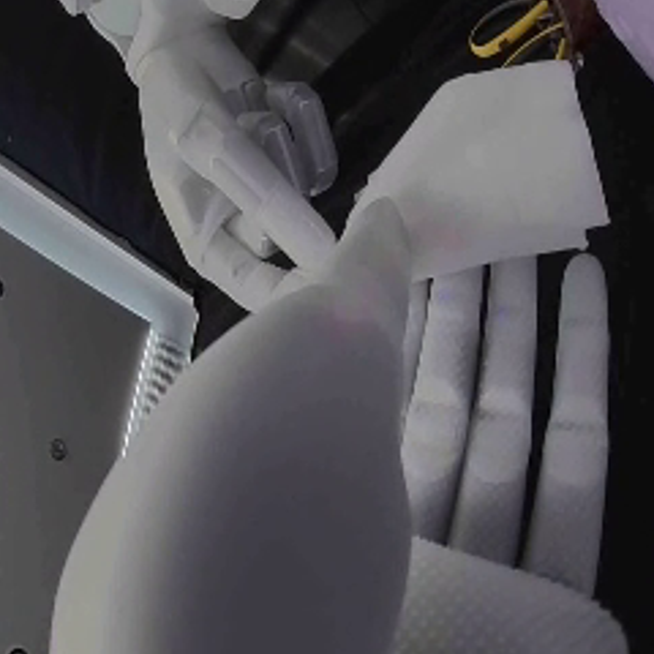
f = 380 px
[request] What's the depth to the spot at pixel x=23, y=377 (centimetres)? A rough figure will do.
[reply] 100 cm.
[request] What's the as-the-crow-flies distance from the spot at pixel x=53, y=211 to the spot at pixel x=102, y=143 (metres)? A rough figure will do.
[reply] 0.32 m.
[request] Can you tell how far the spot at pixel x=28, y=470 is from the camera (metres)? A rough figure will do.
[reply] 0.94 m.
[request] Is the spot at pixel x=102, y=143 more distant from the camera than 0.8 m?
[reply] Yes.
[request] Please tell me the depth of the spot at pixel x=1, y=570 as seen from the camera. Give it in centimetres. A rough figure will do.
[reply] 79 cm.
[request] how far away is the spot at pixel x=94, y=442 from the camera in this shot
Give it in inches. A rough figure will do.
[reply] 45 in.
